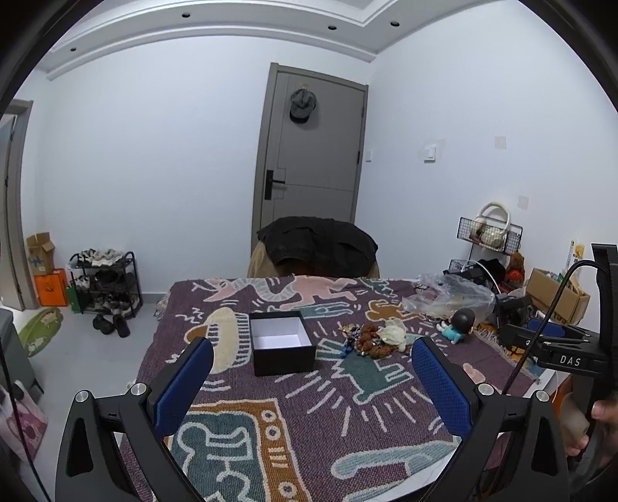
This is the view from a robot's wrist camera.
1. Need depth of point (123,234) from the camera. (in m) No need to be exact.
~1.5 metres.
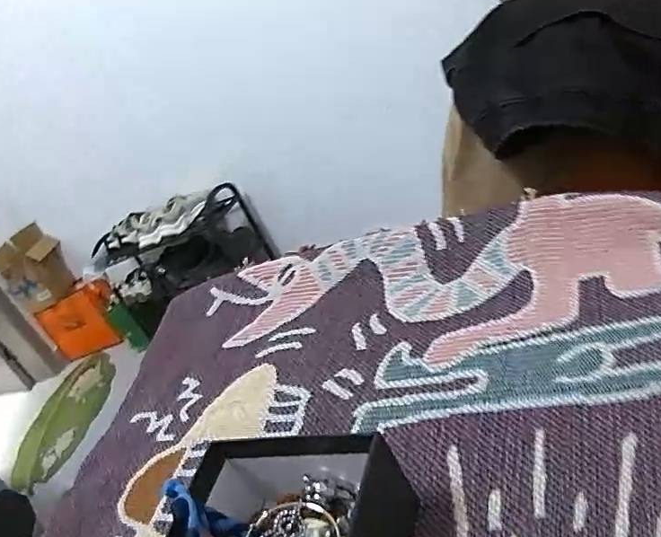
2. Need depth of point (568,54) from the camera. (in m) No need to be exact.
~0.5 metres.
